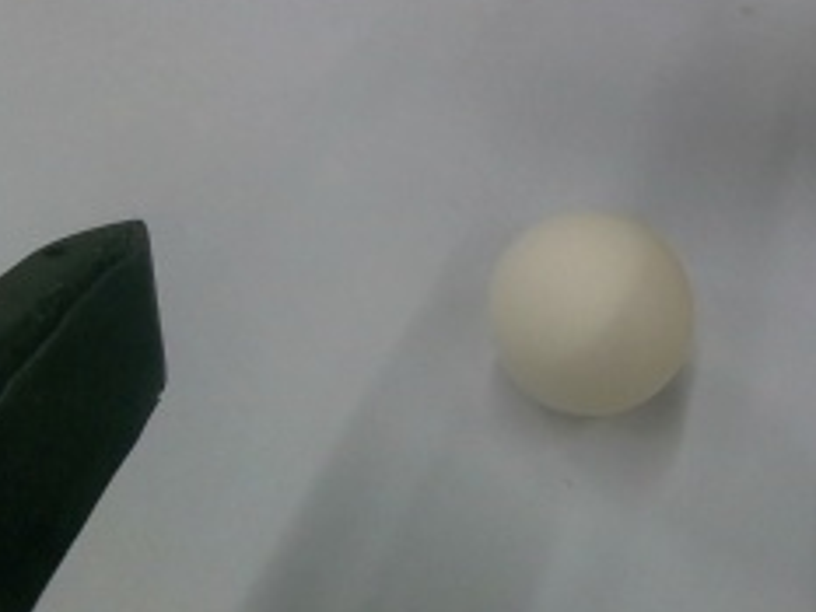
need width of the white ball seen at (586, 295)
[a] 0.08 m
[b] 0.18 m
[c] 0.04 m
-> [c] 0.04 m
